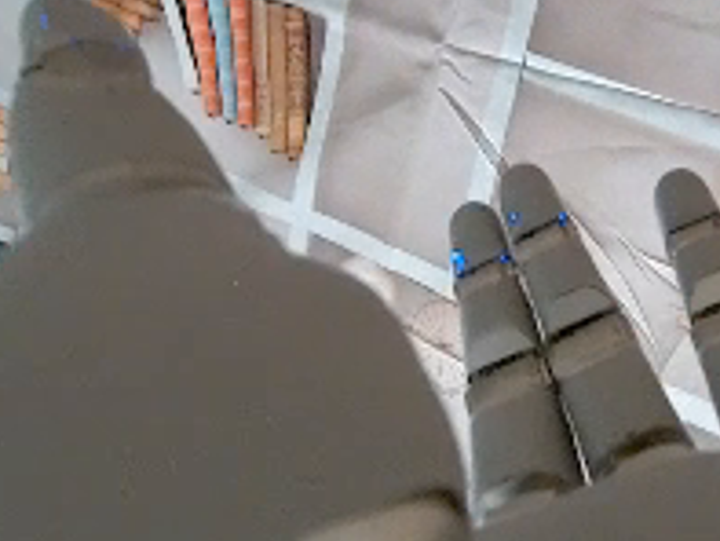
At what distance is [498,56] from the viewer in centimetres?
53.6

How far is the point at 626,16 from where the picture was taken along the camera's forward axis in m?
0.472

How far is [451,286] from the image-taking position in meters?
0.594

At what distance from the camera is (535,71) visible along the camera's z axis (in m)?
0.519

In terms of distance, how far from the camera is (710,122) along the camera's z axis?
44.7cm

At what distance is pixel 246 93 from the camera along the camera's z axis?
701 mm

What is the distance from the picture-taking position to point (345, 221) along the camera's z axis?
2.127ft

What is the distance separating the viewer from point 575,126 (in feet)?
1.661
